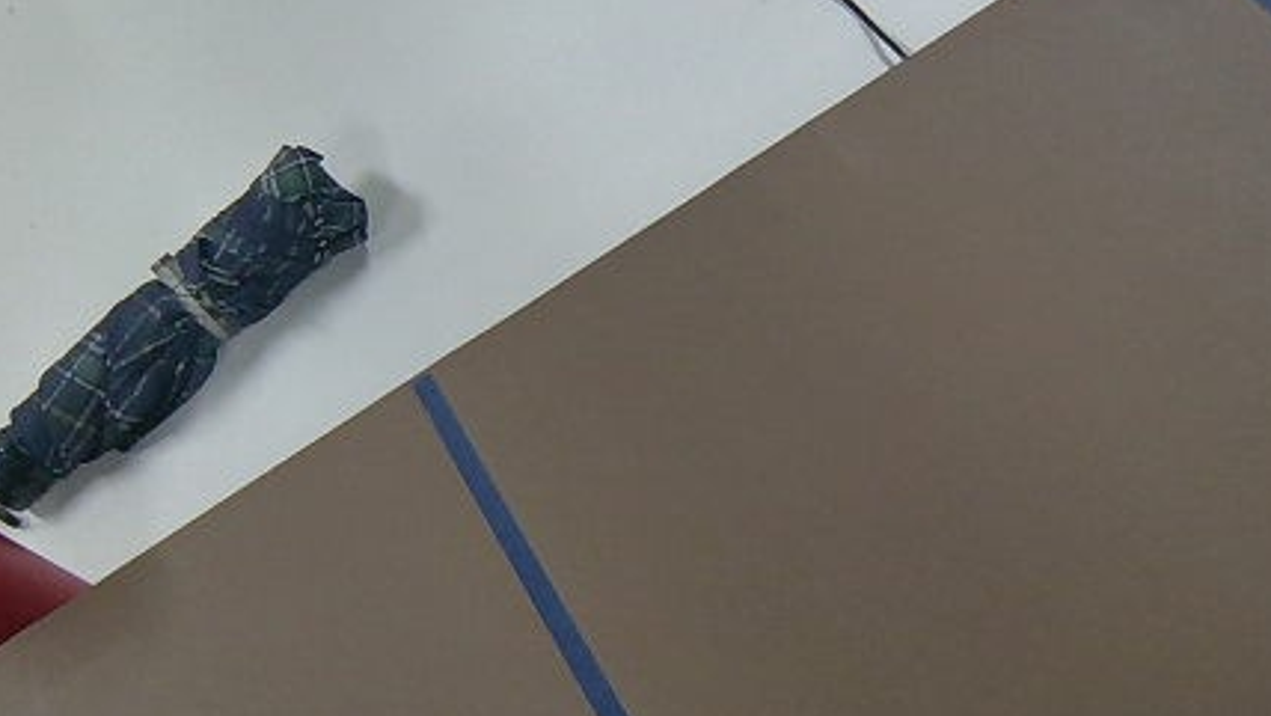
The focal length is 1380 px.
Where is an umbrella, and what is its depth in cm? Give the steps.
Pixel: (141, 363)
Edges: (128, 298), (204, 381)
Apparent size = √((204 − 128)² + (381 − 298)²) = 113 px
Actual size ≈ 5.8 cm
Depth = focal length × actual size ÷ apparent size = 1380 × 5.8 ÷ 113 = 70.8 cm
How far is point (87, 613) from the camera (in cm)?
59.0
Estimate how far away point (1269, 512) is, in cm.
50.5
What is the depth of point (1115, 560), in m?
0.510
